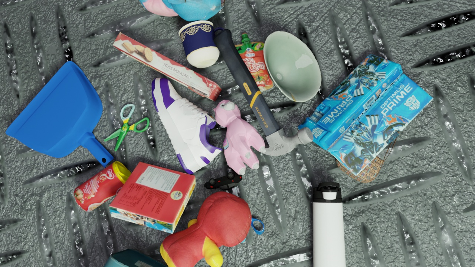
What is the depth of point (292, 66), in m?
0.756
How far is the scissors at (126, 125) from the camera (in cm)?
85.0
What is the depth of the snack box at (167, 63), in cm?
82.3
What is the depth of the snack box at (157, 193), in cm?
76.3
